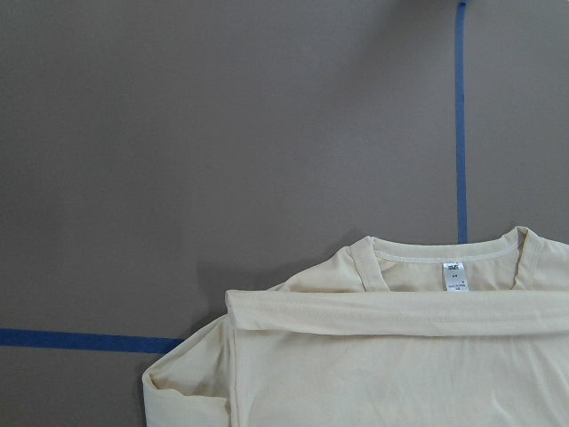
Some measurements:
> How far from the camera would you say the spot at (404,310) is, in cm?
About 32.2 cm
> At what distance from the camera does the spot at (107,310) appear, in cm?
About 26.9 cm
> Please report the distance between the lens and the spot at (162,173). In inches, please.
About 11.7 in
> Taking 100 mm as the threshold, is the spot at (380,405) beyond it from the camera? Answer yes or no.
Yes
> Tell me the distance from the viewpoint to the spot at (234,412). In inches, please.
About 10.7 in
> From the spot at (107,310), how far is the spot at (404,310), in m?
About 0.216 m
